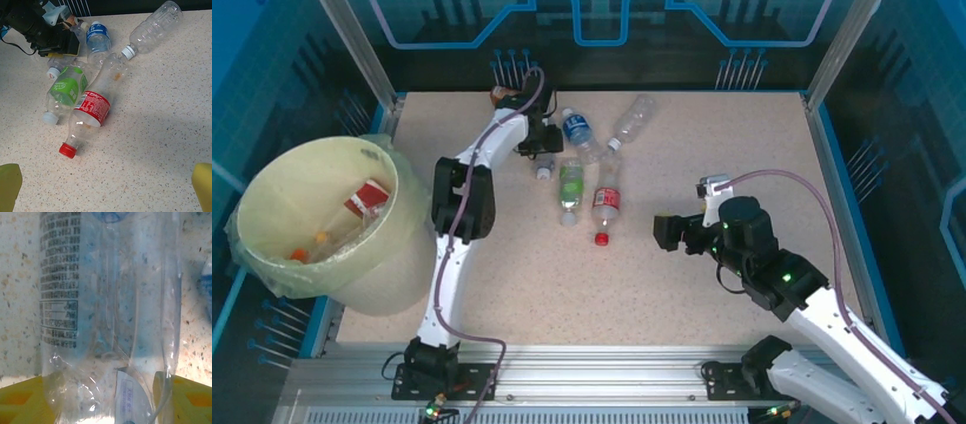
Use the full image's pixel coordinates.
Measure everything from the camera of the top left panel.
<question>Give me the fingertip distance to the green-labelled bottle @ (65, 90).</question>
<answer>296 mm.</answer>
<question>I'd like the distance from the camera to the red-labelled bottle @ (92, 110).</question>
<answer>318 mm.</answer>
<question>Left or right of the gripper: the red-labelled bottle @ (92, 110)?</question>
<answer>Left.</answer>
